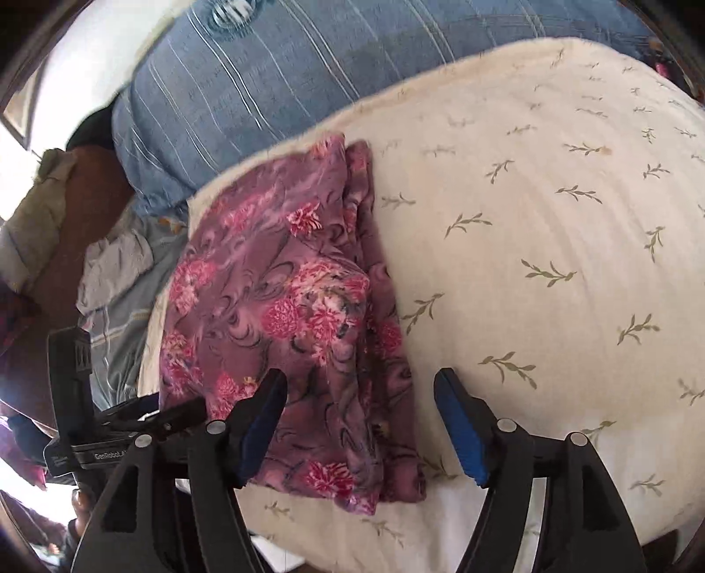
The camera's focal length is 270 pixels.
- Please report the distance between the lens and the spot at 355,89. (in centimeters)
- 31.3 centimeters
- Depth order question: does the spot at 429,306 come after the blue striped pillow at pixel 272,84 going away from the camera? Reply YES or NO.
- NO
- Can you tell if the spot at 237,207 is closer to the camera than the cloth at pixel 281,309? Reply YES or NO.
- NO
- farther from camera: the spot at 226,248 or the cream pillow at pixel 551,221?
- the spot at 226,248
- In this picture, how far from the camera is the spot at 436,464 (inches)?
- 4.2 inches
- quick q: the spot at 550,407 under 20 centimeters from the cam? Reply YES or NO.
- YES
